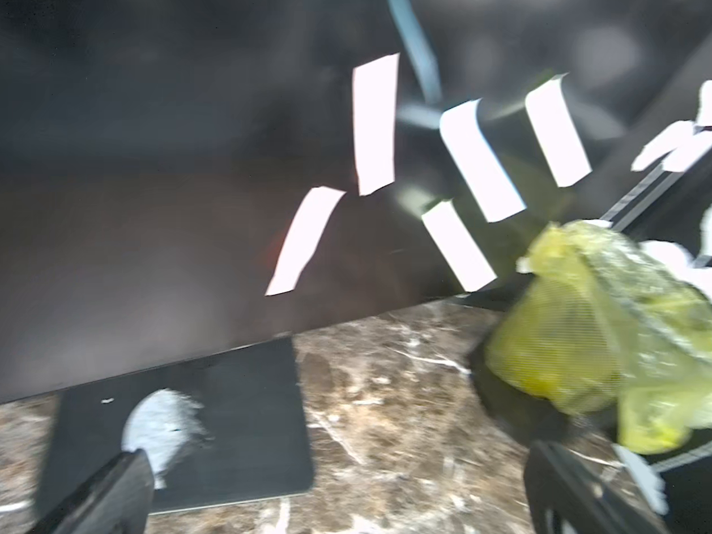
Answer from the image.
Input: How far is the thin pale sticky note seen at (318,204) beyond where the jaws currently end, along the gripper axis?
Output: The thin pale sticky note seen at (318,204) lies ahead of the gripper tips, along the gripper axis, by 6.1 inches.
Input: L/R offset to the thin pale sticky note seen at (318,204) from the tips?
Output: The side offset from the fingertips to the thin pale sticky note seen at (318,204) works out to 0.3 inches left.
